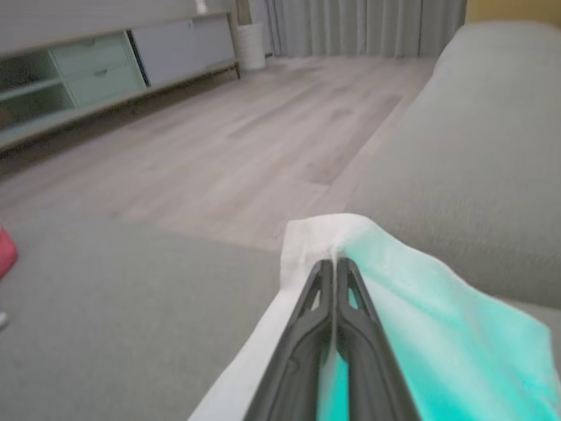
<question>i need the depth for the surface at (41,243)
Measure in centimetres. Round it.</question>
<answer>about 39 centimetres</answer>
<question>Seen from the camera, which is farther off, the surface at (92,104) or the surface at (132,110)?</question>
<answer>the surface at (132,110)</answer>
<question>What depth would a depth sensor at the camera report for the surface at (208,60), in centimetres? Round it.</question>
<answer>about 252 centimetres</answer>
<question>380 centimetres: is the surface at (192,144) farther than that from the camera? Reply YES or NO.</question>
<answer>NO</answer>
<question>How far from the camera would you say the surface at (416,185) is, in centimetres? Round it.</question>
<answer>about 40 centimetres</answer>
<question>How far would I have to move to get from the surface at (208,60) to the surface at (41,243) in a straight line, in centimetres? Round it.</question>
<answer>about 242 centimetres</answer>
<question>Work out how far the surface at (362,118) is from the camera's viewpoint. Measure in centimetres. Round it.</question>
<answer>about 170 centimetres</answer>
<question>Let me check the distance from the surface at (132,110) to the surface at (362,118). Measure in centimetres. Round it.</question>
<answer>about 156 centimetres</answer>
